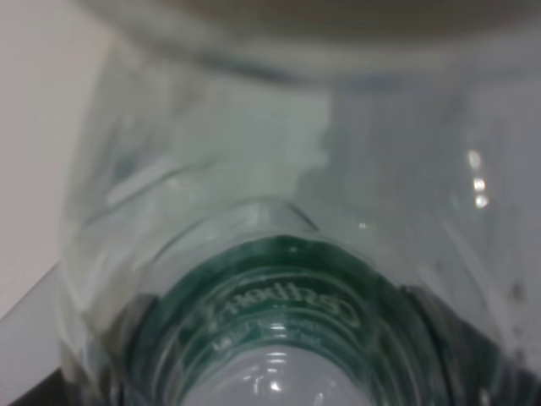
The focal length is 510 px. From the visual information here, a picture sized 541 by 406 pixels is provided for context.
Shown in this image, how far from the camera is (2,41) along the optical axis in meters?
0.24

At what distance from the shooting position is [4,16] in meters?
0.23

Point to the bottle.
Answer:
[270,212]
